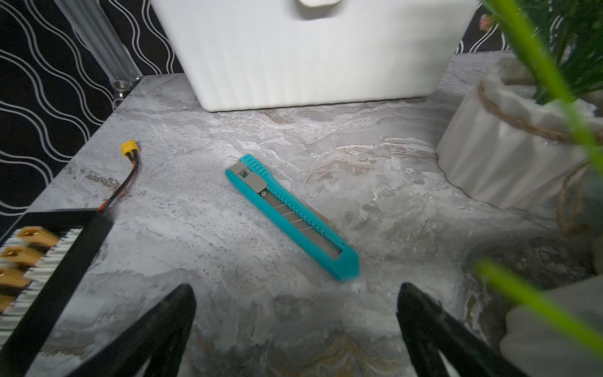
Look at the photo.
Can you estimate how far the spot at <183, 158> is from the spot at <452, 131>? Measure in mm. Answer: The actual distance between the spot at <452, 131> and the spot at <183, 158> is close to 273 mm.
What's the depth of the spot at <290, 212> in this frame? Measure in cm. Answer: The spot at <290, 212> lies at roughly 17.9 cm from the camera.
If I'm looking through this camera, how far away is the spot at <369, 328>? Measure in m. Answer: The estimated depth of the spot at <369, 328> from the camera is 0.132 m.
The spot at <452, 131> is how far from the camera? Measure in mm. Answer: The camera sees the spot at <452, 131> at a depth of 189 mm.
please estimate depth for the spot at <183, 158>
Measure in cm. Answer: Seen from the camera, the spot at <183, 158> lies at a depth of 23.9 cm.
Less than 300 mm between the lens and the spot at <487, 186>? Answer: Yes
